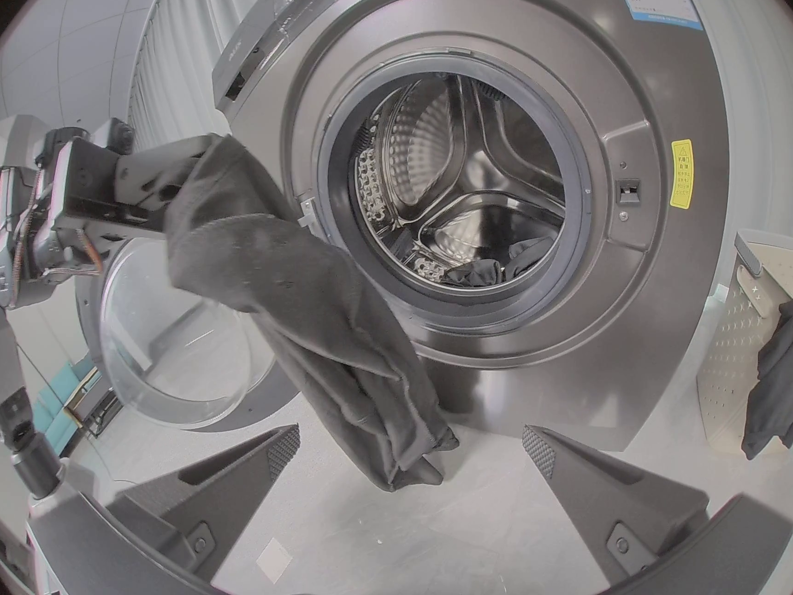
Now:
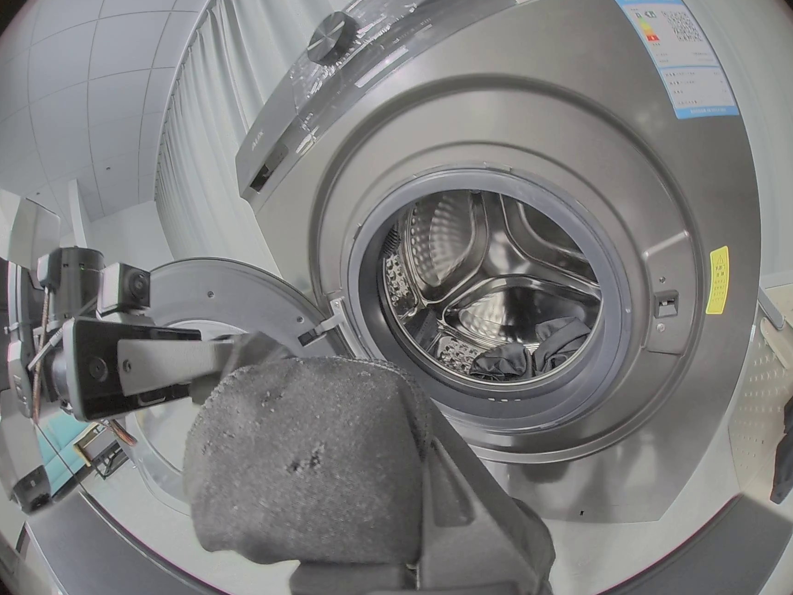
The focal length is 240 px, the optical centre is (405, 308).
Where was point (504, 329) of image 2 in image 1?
[479, 252]
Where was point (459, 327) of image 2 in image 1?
[434, 248]
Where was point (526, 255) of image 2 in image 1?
[504, 172]
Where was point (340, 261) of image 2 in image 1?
[311, 158]
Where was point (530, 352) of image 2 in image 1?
[501, 268]
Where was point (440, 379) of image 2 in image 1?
[410, 285]
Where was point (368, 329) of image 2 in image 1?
[336, 225]
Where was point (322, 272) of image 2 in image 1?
[293, 174]
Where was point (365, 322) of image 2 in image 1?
[334, 217]
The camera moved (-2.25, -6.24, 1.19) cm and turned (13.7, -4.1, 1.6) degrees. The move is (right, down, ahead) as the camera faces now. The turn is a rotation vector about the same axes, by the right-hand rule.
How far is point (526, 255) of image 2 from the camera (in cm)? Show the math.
Match in image 1: (504, 172)
Lens distortion: too large to triangulate
Estimated depth ≈ 44.1 cm
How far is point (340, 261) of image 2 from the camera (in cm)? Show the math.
Match in image 1: (311, 158)
Lens distortion: too large to triangulate
Estimated depth ≈ 31.1 cm
